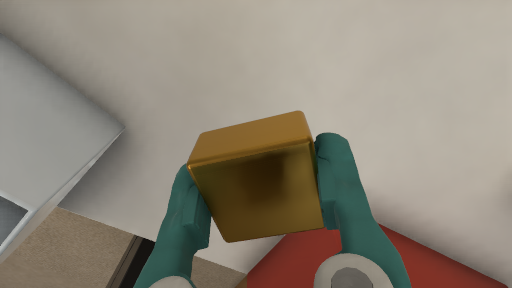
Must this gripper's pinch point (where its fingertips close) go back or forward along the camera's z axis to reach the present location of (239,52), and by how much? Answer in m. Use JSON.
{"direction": "forward", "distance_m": 0.075}

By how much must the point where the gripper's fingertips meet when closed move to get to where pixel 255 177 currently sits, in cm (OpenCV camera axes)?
(-0.3, 0.2, -2.5)

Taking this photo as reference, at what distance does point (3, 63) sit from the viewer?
180mm

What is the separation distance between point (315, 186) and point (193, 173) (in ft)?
0.164

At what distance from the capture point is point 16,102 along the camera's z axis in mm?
170

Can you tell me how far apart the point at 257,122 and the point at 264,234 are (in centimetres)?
5.4

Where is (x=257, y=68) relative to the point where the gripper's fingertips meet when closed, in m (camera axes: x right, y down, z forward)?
(-0.001, -0.075, 0.081)

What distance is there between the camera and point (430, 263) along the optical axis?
0.937ft

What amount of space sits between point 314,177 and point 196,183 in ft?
0.159

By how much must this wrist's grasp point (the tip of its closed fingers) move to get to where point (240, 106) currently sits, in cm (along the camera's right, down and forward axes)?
(-1.7, -4.6, 9.9)

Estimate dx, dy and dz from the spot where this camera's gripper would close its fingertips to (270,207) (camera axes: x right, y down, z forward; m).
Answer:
(0.004, 0.017, -0.016)

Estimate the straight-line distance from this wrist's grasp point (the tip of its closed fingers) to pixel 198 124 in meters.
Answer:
0.127

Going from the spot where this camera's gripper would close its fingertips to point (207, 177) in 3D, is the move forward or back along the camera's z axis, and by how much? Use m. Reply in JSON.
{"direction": "back", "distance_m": 0.024}

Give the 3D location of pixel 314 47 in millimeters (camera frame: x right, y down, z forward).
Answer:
(47, -77, 194)

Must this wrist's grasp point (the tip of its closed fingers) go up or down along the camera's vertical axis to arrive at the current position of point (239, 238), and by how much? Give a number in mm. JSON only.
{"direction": "down", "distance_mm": 35}

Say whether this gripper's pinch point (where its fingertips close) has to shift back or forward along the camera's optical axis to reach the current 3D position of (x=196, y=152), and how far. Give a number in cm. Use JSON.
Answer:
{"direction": "back", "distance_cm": 2.1}

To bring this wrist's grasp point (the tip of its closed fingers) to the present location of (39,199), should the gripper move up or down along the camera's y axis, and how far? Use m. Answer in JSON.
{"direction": "down", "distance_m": 0.022}

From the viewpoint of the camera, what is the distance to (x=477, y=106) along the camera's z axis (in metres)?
0.216

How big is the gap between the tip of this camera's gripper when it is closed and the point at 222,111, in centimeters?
11.5

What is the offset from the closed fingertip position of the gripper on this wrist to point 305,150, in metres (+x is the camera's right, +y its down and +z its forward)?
(0.016, -0.009, -0.032)
